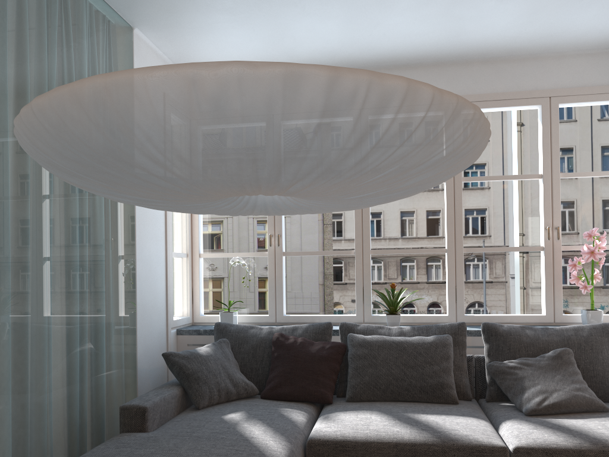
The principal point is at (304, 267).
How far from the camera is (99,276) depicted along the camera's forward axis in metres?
2.91

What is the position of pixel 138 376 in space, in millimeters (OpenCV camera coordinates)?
(-1054, 690, 3334)

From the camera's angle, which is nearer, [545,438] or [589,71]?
[545,438]

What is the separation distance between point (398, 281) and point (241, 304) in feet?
61.6

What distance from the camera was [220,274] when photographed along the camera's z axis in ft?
209

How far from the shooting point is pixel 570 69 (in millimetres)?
3823

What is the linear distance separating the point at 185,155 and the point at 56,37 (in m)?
1.84

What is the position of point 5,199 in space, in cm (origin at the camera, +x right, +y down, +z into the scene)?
(-125, -29, 220)

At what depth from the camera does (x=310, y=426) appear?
9.40 feet

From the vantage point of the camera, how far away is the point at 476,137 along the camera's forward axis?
4.72ft

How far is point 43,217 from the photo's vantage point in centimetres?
244

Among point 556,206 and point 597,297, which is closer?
point 556,206

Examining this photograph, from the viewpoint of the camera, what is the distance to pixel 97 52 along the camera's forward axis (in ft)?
9.60

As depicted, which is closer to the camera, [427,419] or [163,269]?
[427,419]

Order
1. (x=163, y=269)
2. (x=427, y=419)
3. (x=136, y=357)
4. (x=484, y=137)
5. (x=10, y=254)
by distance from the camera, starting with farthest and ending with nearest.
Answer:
(x=163, y=269) → (x=136, y=357) → (x=427, y=419) → (x=10, y=254) → (x=484, y=137)

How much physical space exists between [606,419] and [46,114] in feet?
9.31

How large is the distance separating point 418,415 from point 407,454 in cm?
39

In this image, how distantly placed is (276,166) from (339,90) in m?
0.27

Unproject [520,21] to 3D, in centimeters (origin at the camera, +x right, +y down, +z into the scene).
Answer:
(136, -156, 333)

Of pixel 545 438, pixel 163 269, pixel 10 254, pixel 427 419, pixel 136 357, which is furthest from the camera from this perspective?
pixel 163 269

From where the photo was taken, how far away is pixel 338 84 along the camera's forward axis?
42.9 inches

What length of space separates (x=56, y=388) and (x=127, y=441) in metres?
0.43

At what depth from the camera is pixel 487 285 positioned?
54.1m
